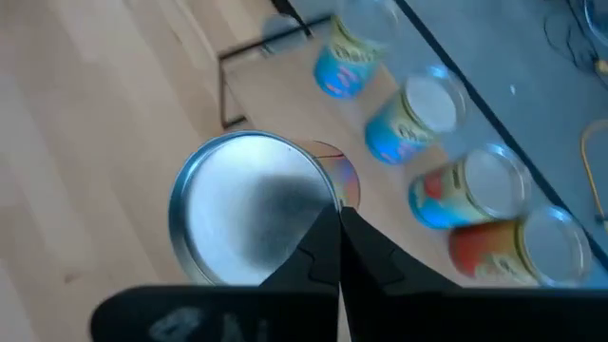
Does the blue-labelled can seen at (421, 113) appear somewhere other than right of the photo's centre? no
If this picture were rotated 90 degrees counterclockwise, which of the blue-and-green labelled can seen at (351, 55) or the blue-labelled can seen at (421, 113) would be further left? the blue-and-green labelled can
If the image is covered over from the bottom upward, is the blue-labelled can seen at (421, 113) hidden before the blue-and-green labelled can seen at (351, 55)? yes
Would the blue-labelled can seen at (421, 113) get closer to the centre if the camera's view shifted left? no
